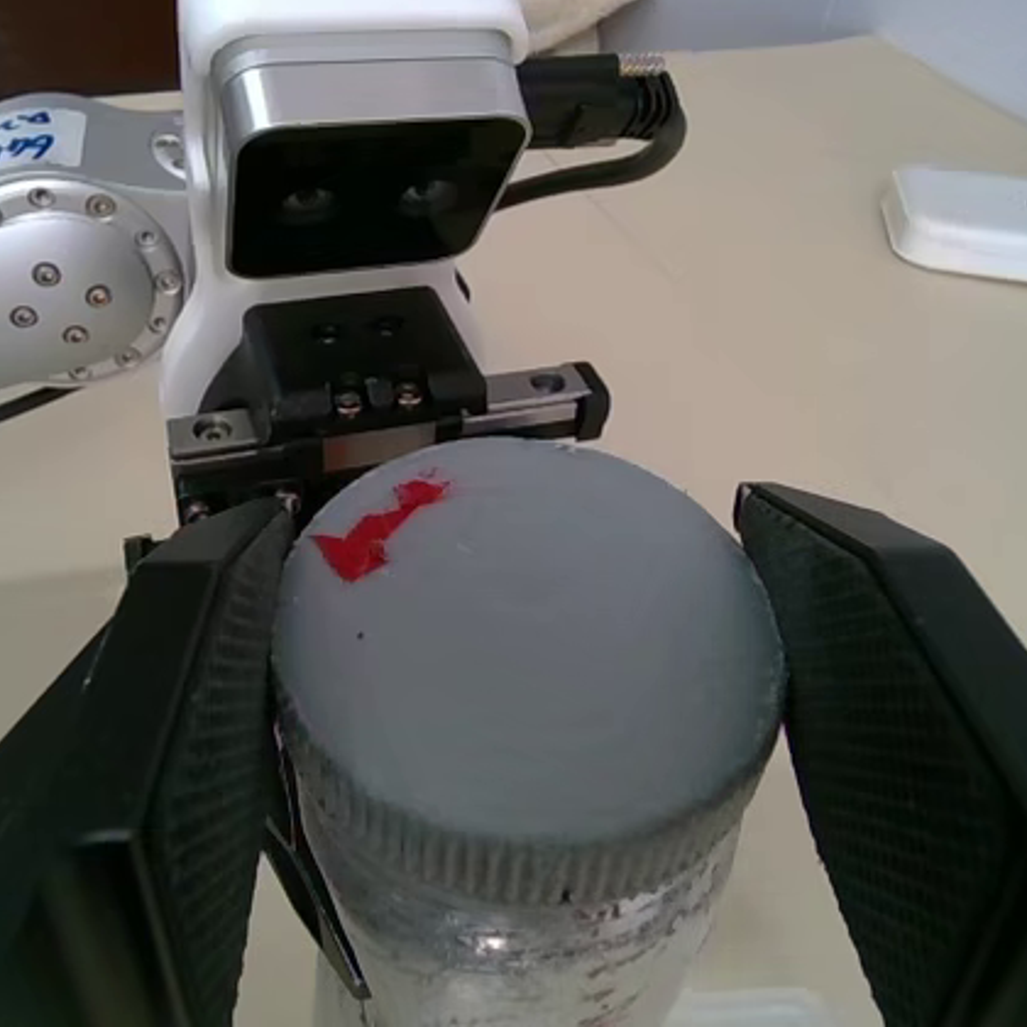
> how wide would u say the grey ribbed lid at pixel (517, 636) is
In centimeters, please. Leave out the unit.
4.5
